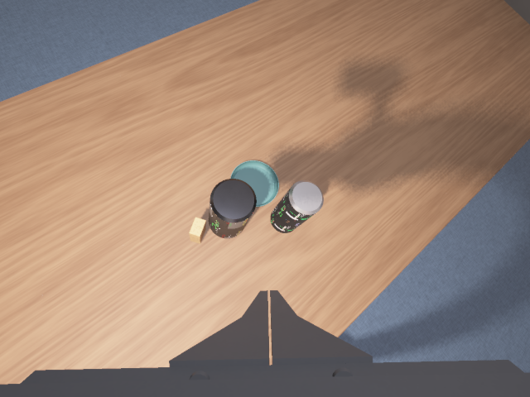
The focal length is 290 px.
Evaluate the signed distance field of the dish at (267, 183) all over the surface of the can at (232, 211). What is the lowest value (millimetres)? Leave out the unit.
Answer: 6
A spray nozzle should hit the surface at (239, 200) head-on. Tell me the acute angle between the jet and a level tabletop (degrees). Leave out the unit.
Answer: 90
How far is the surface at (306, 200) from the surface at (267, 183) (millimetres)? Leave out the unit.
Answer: 154
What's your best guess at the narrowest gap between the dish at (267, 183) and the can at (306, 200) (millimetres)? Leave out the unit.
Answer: 13
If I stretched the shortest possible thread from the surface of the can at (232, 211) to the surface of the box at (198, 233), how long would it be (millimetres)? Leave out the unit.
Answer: 8
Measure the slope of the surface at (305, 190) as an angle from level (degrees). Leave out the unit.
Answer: 0
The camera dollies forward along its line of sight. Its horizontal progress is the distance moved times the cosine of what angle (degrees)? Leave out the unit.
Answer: 68
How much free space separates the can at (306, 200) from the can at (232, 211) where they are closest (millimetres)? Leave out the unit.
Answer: 45
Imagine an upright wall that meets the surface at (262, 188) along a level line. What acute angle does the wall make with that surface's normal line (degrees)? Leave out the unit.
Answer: 0
